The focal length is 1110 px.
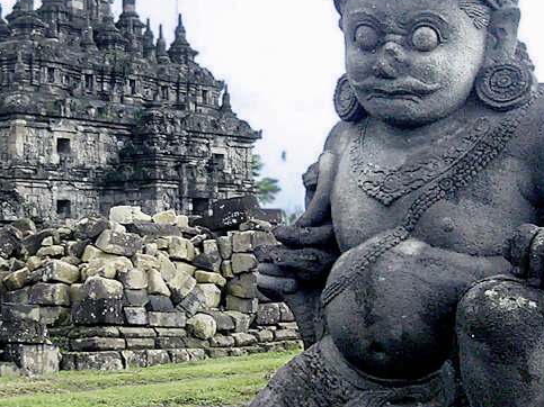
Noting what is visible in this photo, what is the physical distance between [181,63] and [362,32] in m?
43.6

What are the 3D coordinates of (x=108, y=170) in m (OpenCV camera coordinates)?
(-5.93, -1.21, 40.10)

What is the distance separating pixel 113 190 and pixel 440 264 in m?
37.3

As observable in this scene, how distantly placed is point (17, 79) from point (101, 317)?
27.6 meters

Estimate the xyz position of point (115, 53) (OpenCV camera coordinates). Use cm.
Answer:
(-595, -571, 4198)

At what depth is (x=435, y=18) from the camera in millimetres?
3682

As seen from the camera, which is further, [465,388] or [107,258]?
[107,258]

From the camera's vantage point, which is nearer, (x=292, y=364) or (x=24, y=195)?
(x=292, y=364)

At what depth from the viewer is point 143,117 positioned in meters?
41.2

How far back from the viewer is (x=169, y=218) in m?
16.8

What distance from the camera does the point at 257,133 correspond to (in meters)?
45.5

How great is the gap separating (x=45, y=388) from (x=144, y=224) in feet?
25.2

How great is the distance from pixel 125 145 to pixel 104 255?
2802cm

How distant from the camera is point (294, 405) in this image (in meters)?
3.77

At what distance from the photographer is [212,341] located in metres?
13.4

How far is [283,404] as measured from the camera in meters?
3.79

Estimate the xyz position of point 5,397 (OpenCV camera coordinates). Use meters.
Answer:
(-1.63, 1.19, 6.73)

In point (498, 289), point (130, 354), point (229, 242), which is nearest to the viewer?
point (498, 289)

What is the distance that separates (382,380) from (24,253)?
1071 cm

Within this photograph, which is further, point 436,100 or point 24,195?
point 24,195

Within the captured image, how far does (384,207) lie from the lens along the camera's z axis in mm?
3768

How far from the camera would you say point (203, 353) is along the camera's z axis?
42.1 feet

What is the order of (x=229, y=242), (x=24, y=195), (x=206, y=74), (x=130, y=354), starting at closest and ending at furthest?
(x=130, y=354) → (x=229, y=242) → (x=24, y=195) → (x=206, y=74)
